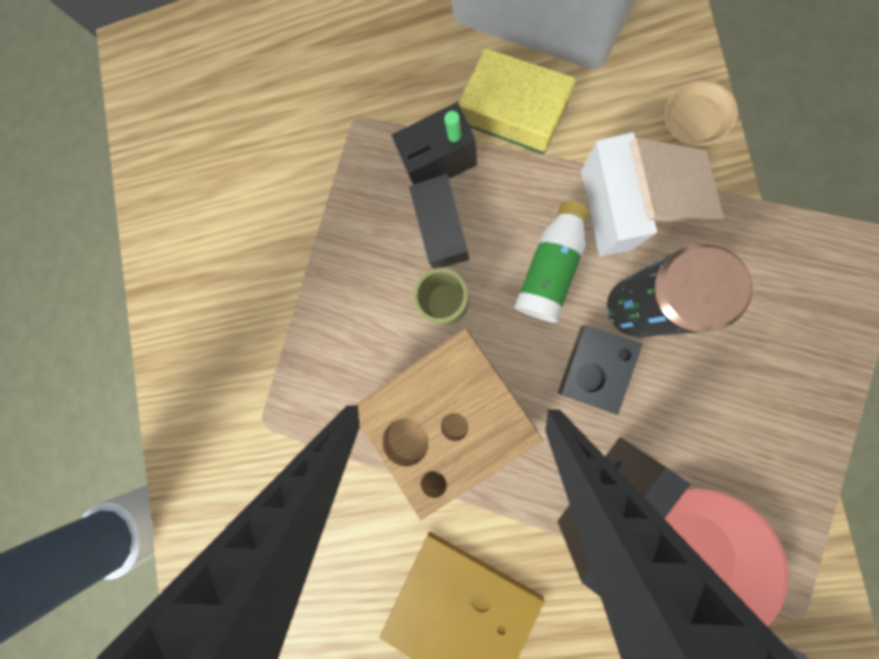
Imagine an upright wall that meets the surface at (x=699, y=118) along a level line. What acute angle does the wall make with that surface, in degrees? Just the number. 90
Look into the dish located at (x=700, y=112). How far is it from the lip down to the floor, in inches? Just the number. 0.3
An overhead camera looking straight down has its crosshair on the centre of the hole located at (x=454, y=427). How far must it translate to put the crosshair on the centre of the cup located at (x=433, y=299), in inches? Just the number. 5.0
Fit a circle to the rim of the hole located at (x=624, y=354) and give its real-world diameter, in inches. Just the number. 0.5
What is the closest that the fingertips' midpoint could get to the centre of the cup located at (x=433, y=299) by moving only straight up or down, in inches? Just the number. 3.3
